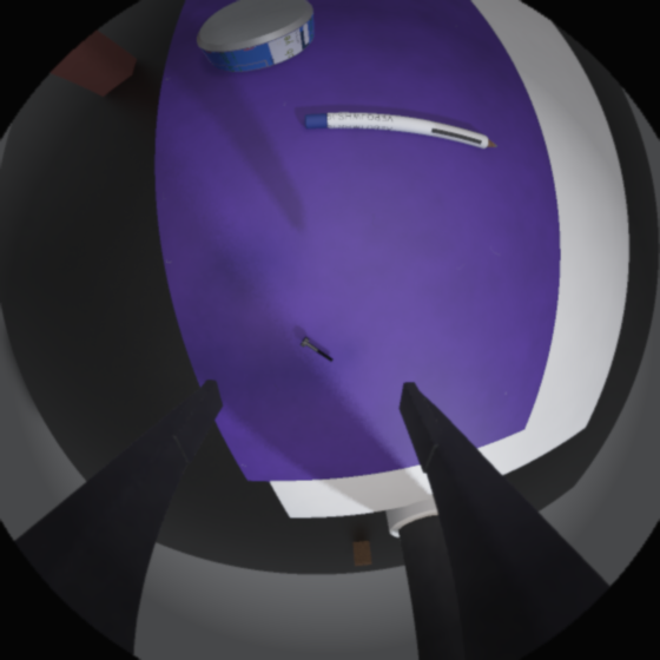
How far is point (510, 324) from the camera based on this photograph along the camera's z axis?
0.157 metres

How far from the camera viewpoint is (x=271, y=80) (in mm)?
96

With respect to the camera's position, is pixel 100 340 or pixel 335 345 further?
pixel 100 340

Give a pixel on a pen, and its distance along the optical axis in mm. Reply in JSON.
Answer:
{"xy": [396, 126], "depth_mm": 105}

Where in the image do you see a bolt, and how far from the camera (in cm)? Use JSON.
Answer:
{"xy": [315, 349], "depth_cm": 15.6}

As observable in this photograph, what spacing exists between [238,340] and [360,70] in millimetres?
220

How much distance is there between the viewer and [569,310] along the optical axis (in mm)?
155

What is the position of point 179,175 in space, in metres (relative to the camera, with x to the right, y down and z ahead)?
(-0.106, -0.109, 0.118)

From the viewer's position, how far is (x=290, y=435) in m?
0.188

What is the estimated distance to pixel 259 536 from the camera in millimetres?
1694

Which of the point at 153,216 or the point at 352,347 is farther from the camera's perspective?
the point at 153,216

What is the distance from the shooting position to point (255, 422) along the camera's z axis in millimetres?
184

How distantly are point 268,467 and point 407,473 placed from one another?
147mm

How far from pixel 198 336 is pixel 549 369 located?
1.119ft

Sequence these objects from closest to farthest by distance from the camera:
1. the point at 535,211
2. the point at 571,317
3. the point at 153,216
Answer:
the point at 535,211 < the point at 571,317 < the point at 153,216

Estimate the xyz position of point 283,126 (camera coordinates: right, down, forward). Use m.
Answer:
(-0.030, -0.132, 0.111)

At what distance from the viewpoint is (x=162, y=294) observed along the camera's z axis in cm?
89.7

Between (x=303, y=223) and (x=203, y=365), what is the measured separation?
0.129 m

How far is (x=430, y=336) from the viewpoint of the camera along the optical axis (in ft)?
0.524
